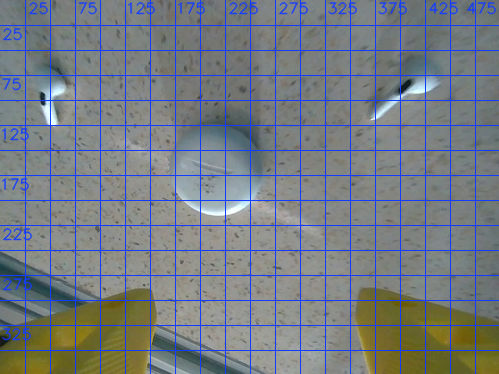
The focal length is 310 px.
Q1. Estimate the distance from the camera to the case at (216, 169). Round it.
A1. 0.15 m.

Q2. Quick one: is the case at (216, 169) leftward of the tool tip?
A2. Yes.

